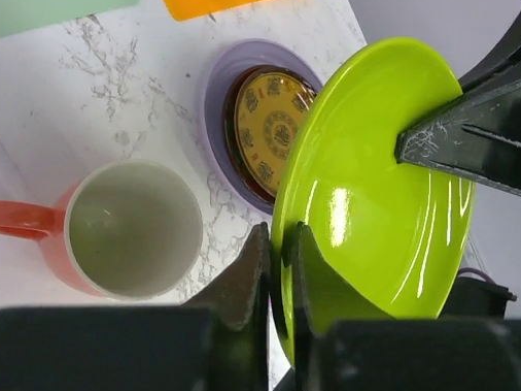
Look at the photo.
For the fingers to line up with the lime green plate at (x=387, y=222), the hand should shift 5cm right.
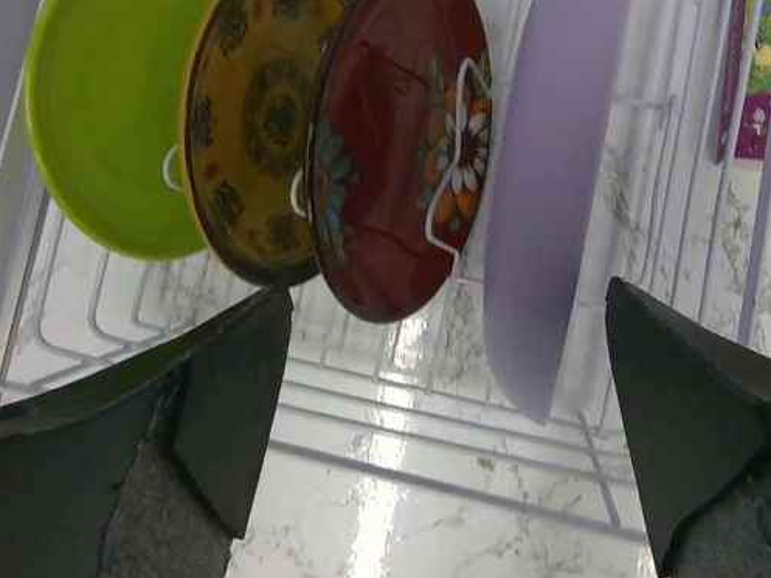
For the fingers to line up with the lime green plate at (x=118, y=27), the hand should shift 14cm left.
